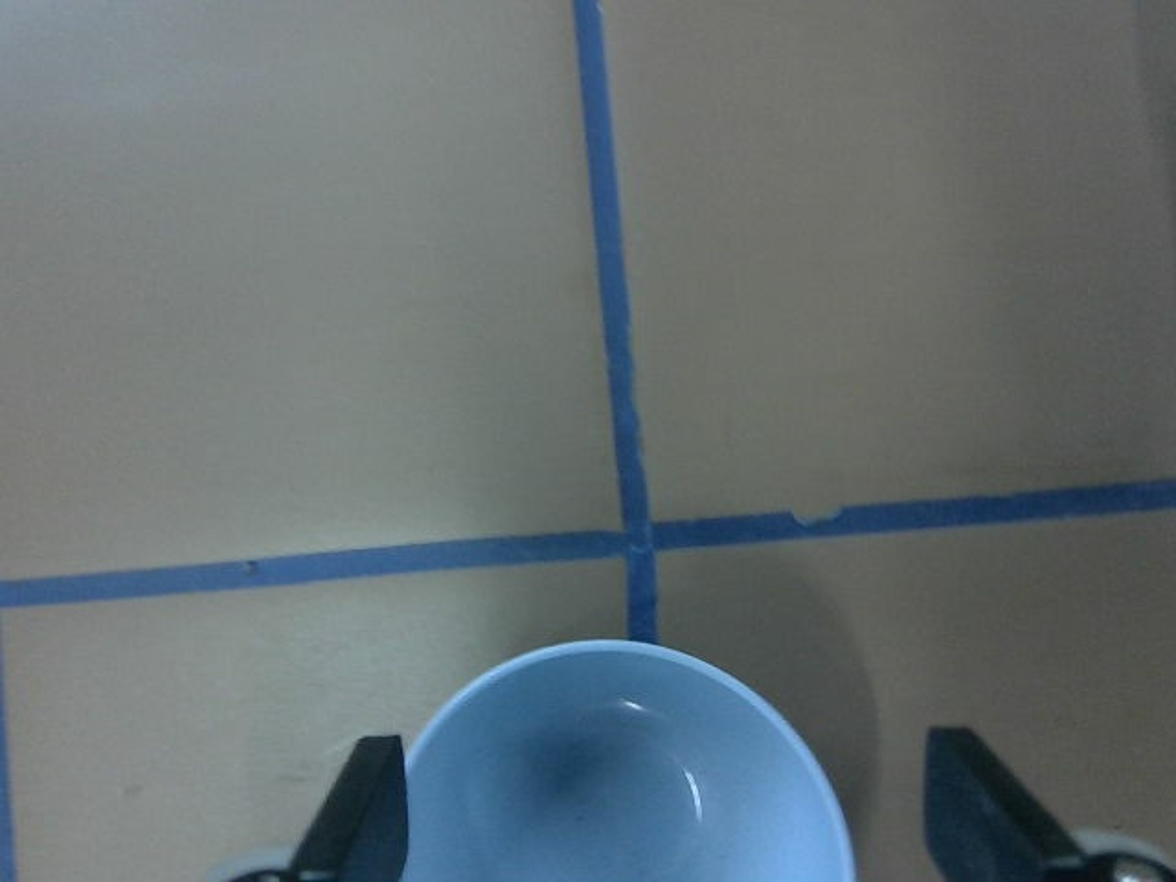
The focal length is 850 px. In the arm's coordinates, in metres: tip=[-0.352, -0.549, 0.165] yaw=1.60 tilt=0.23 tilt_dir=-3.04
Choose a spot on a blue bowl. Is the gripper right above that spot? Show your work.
Blue bowl: at (598, 761)
Where the gripper would land: (638, 646)
Offset right in the picture ~ -0.015 m
Offset up in the picture ~ -0.037 m
Picture right, in the arm's axes = (cos(yaw), sin(yaw)) = (cos(1.60), sin(1.60)) = (-0.029, 1.000)
Picture up, in the arm's axes = (-sin(yaw), cos(yaw)) = (-1.000, -0.029)
Move = offset right * picture right + offset up * picture up = -0.015 * (-0.029, 1.000) + (-0.037) * (-1.000, -0.029) = (0.037, -0.014) m
Goal = tip + move = (-0.352, -0.549) + (0.037, -0.014) = (-0.315, -0.563) m
Length of the move = sqrt(0.037**2 + (-0.014)**2) = 0.040 m
Lined up (within 0.02 m)? 0.040 >= 0.02, so no
